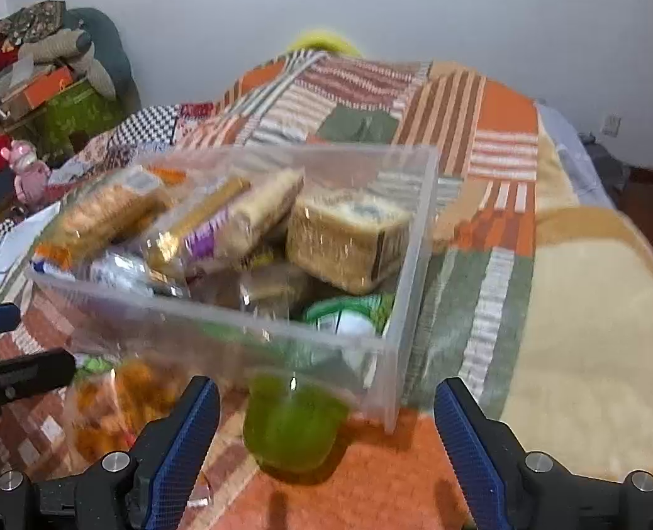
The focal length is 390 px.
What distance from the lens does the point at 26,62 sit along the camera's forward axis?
1.146m

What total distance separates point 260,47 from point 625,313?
1594mm

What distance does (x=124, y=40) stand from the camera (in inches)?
55.28

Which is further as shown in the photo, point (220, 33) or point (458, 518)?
point (220, 33)

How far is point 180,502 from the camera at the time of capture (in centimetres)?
7.0

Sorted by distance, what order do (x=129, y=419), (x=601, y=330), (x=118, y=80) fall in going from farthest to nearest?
(x=118, y=80) → (x=601, y=330) → (x=129, y=419)

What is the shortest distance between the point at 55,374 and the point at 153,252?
0.088 m

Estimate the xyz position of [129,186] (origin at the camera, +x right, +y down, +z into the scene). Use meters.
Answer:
(-0.131, -0.054, 0.234)

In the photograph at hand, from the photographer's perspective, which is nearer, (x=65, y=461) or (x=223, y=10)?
(x=65, y=461)

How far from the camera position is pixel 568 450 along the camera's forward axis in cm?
15.5

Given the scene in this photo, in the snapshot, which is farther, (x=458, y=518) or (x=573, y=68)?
(x=573, y=68)

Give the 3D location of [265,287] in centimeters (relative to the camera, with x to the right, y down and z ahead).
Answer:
(-3.2, 1.2, 20.2)

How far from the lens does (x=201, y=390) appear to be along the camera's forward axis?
0.100m

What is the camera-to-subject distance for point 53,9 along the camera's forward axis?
1.228 meters

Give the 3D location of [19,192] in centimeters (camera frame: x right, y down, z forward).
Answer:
(-89.3, -23.2, 86.5)

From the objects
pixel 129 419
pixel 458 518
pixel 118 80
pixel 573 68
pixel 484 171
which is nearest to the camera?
pixel 458 518

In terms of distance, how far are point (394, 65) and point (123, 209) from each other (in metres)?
0.683

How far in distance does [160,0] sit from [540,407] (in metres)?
1.836

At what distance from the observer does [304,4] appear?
4.145ft

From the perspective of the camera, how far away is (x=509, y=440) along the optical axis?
0.256 feet

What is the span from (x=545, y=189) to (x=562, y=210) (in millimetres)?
181

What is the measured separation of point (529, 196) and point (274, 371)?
0.400 m

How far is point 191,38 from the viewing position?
139.6cm
